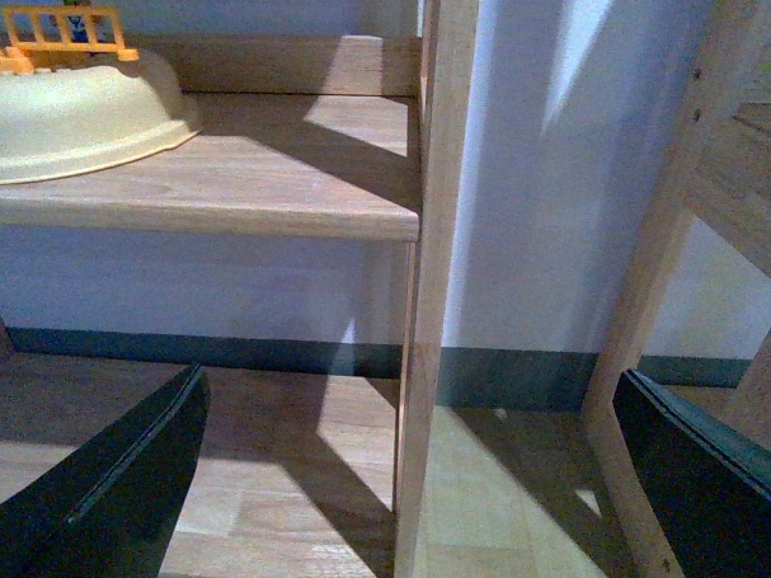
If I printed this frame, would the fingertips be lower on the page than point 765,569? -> no
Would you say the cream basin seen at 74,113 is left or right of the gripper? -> left
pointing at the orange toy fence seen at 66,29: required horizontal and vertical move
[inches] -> left by 8.1 inches and up by 1.8 inches
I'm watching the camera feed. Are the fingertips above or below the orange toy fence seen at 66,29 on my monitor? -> below
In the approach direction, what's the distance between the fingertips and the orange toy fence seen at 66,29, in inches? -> 11.6 inches
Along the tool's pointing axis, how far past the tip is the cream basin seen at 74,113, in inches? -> 9.2 inches
